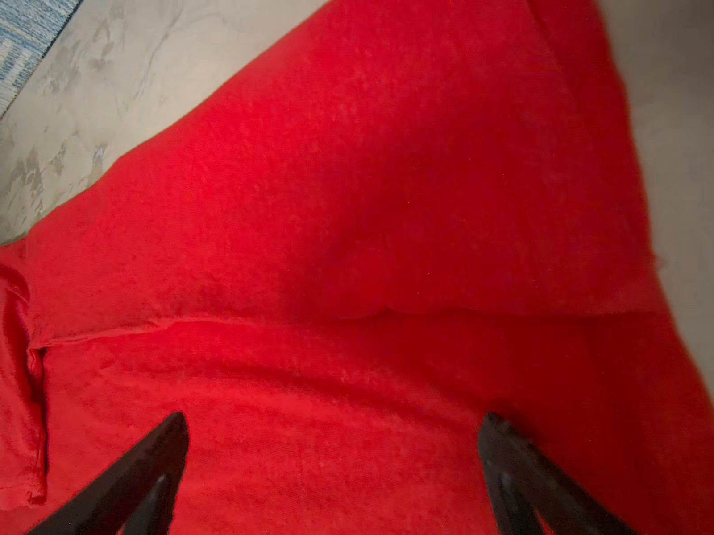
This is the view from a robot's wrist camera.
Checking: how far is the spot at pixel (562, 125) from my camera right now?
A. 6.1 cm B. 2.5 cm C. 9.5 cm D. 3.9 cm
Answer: C
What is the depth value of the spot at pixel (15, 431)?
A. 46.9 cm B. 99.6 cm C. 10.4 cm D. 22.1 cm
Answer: D
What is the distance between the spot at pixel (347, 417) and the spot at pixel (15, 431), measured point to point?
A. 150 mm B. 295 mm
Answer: B
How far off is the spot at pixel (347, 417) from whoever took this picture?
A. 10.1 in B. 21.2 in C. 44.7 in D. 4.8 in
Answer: D
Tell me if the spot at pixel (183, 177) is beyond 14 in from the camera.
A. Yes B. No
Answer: B
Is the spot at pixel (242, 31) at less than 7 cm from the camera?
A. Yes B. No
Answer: B
